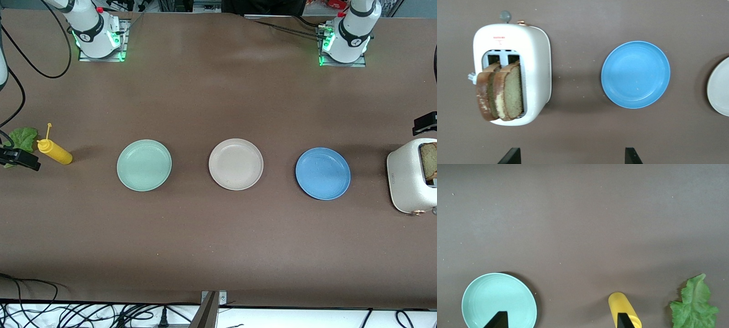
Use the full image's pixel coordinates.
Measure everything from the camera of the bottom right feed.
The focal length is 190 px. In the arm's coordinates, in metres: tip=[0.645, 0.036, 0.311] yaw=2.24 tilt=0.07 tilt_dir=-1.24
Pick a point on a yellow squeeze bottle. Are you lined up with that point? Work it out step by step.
Yellow squeeze bottle: pixel (620, 302)
Spot straight below the gripper: (579, 261)
Gap right in the image ≈ 0.092 m
Gap up in the image ≈ -0.085 m
Image right, in the arm's axes = (cos(yaw), sin(yaw)) = (cos(2.24), sin(2.24)) = (-0.620, 0.784)
Image up, in the arm's axes = (-sin(yaw), cos(yaw)) = (-0.784, -0.620)
Move = gap right × image right + gap up × image up = 0.092 × (-0.620, 0.784) + (-0.085) × (-0.784, -0.620) = (0.010, 0.125) m
Target = tip + move = (0.645, 0.036) + (0.010, 0.125) = (0.655, 0.161) m
Length of the move = √(0.010² + 0.125²) = 0.125 m
Lined up (within 0.02 m)? 0.125 ≥ 0.02, so no
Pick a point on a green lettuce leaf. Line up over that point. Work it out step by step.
Green lettuce leaf: pixel (694, 308)
Spot straight below the gripper: (579, 261)
Gap right in the image ≈ 0.289 m
Gap up in the image ≈ -0.121 m
Image right, in the arm's axes = (cos(yaw), sin(yaw)) = (cos(2.24), sin(2.24)) = (-0.620, 0.784)
Image up, in the arm's axes = (-sin(yaw), cos(yaw)) = (-0.784, -0.620)
Move = gap right × image right + gap up × image up = 0.289 × (-0.620, 0.784) + (-0.121) × (-0.784, -0.620) = (-0.084, 0.302) m
Target = tip + move = (0.645, 0.036) + (-0.084, 0.302) = (0.561, 0.338) m
Length of the move = √((-0.084)² + 0.302²) = 0.313 m
Lined up before moving (within 0.02 m)? 0.313 ≥ 0.02, so no
